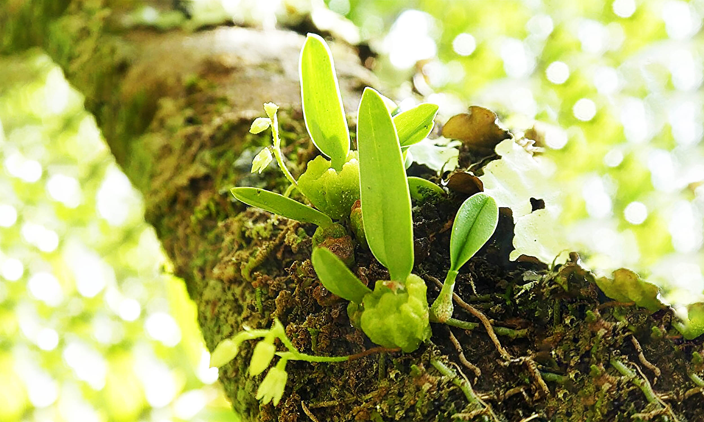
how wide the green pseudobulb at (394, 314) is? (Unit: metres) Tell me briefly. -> Probably around 0.014 meters.
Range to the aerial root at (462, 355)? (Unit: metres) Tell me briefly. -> About 0.136 meters.
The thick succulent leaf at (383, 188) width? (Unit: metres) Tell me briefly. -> About 0.008 meters across.
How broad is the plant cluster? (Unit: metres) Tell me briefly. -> 0.059 meters or so.
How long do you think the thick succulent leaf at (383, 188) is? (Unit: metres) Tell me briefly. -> Roughly 0.035 meters.
